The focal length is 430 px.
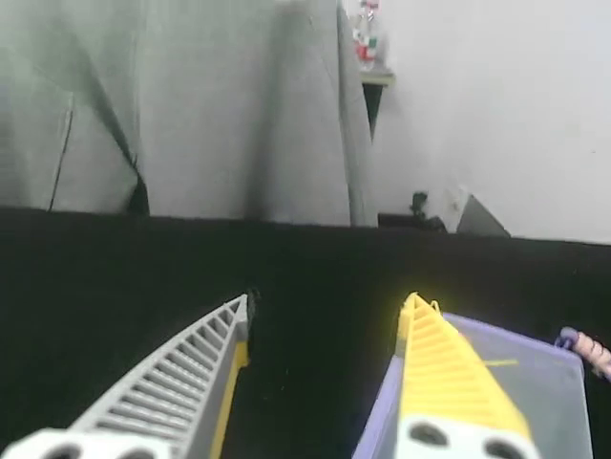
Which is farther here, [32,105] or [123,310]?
[32,105]

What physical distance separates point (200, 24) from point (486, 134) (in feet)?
3.119

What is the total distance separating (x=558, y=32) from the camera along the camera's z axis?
95.4 centimetres

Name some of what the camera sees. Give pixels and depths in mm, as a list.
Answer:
- grey curtain (192, 106): 556 mm

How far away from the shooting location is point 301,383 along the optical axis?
1.014 feet

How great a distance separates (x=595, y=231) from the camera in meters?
0.840

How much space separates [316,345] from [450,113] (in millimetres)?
1253

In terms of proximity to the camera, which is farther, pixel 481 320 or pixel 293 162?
pixel 293 162

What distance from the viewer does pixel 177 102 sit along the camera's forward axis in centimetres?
55.2

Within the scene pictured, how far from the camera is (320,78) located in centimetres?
56.7

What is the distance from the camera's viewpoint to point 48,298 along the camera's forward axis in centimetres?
37.0

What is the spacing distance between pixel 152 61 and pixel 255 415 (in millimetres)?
432

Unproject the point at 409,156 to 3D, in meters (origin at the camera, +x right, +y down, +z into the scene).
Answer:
(0.438, -0.256, 1.663)

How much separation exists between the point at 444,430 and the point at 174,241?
1.347ft

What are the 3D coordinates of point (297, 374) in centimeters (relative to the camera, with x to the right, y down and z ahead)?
(0.2, 11.0, 31.7)

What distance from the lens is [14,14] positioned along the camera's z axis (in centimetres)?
48.8

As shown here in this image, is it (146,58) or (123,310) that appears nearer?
(123,310)

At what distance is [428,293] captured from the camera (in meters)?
0.410
